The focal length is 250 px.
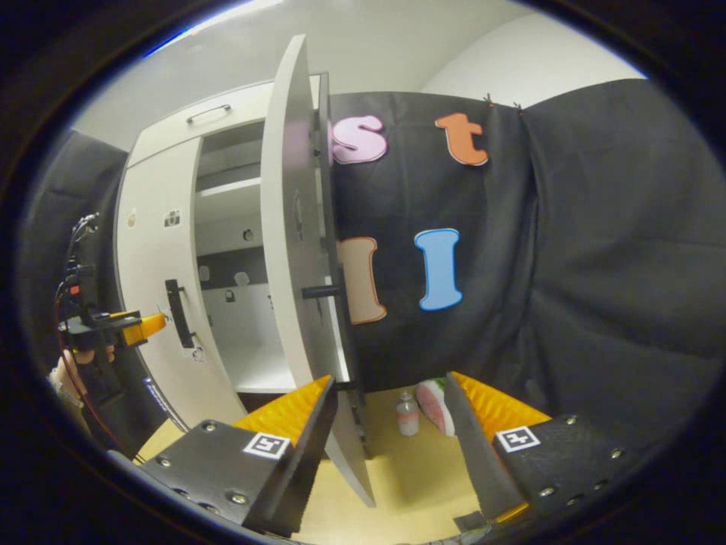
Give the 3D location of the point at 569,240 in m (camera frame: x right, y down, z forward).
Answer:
(0.612, -0.117, 0.532)

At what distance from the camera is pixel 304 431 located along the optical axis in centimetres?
7.9

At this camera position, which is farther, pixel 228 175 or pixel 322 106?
pixel 228 175

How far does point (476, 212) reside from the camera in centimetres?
70.1

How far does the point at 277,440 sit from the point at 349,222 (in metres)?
0.676

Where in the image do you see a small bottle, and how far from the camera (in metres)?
[407,414], 0.506 metres

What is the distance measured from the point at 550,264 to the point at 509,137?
54.4cm

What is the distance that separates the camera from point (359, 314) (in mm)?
727

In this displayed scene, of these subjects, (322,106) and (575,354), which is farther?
(575,354)

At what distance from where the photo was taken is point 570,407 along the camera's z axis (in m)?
0.446

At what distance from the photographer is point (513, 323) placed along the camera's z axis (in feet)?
2.398

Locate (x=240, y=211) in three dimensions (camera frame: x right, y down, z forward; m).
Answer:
(-0.345, -0.192, 0.599)

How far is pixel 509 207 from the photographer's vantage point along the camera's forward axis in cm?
66.8

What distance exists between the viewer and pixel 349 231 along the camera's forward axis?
2.301 ft

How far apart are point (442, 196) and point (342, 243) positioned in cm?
34.7

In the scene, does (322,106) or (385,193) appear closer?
(322,106)

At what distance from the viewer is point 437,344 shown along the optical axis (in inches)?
29.56

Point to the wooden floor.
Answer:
[414, 469]

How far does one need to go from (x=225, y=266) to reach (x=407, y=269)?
560mm
